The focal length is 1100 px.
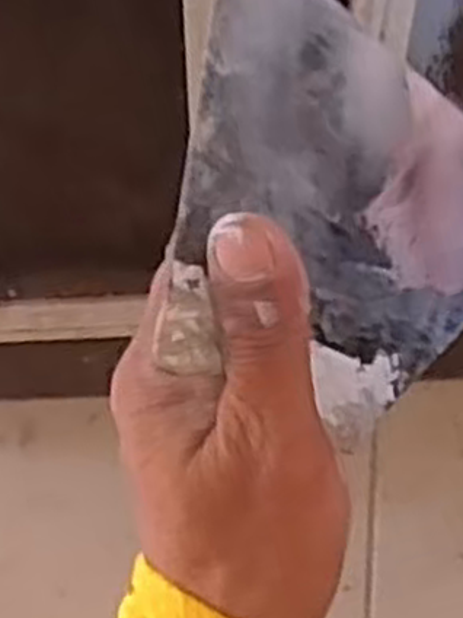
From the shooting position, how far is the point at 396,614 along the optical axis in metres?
0.753

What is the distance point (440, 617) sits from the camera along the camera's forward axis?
752 millimetres

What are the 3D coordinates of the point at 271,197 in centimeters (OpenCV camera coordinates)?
(1.1, -2.8, 28.5)

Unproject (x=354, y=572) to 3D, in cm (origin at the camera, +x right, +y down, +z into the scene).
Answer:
(8.8, 18.8, 76.8)

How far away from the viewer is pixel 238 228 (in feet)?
0.866

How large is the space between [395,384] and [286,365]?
65 mm

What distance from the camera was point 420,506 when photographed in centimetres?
79.6

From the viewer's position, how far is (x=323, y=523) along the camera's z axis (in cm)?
27.5

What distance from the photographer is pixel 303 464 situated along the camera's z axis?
27.1cm

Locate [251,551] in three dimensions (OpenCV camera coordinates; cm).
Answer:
(0.5, 6.1, 27.4)

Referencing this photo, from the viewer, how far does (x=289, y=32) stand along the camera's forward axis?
27.7 centimetres

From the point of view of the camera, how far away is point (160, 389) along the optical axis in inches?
11.11

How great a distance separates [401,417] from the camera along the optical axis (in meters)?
0.832

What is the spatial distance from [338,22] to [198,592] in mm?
150
